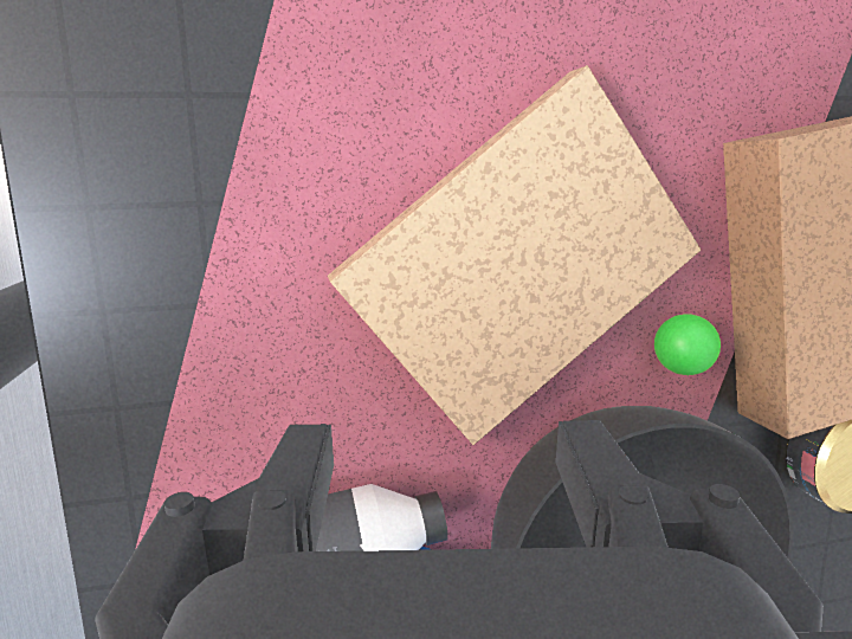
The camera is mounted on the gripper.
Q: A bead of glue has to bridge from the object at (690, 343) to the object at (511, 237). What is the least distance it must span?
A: 0.028 m
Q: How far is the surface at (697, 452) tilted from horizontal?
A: 62 degrees
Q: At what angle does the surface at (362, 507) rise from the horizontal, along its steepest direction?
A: 65 degrees
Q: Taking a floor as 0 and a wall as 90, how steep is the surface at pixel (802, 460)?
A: 90 degrees
